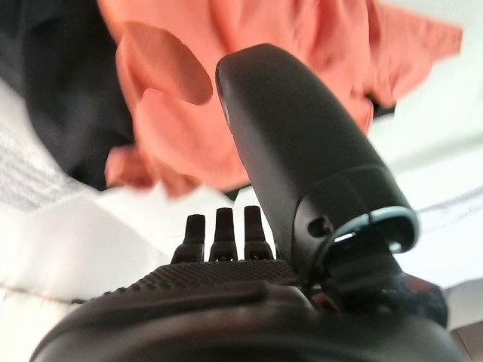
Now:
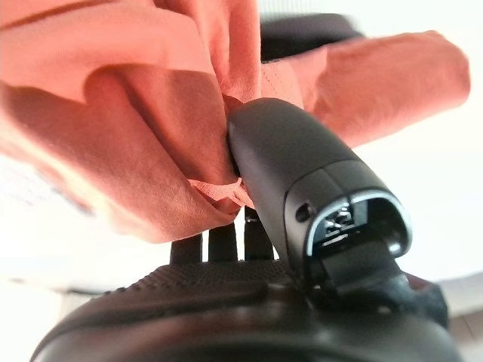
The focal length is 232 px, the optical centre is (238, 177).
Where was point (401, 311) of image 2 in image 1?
on the gripper
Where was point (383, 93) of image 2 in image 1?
out of view
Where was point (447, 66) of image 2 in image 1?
out of view
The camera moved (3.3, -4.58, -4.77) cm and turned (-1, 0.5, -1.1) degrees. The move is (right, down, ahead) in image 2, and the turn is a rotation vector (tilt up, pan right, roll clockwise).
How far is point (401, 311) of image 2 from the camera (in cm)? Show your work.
Match in image 1: it moves with the camera, so can't triangulate
Depth: about 4.9 cm
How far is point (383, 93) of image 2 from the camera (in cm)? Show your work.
Match in image 1: out of view, so can't triangulate
Depth: about 14.7 cm
